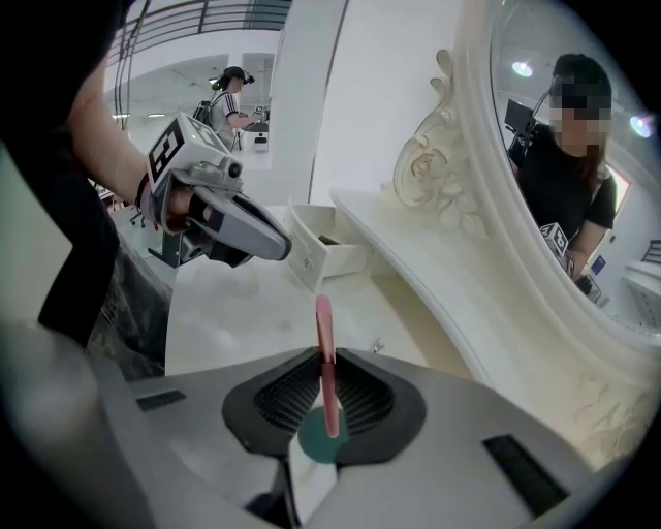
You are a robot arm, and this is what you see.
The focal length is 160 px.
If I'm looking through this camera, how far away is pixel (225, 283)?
21.5 cm
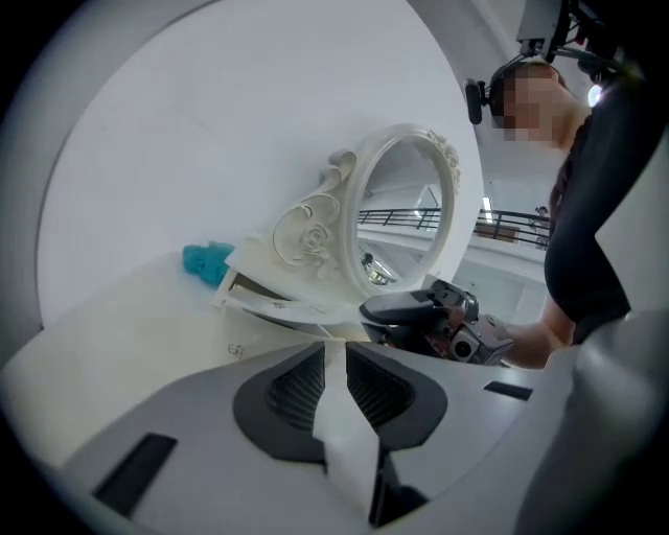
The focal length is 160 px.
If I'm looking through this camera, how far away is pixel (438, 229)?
63.9 cm
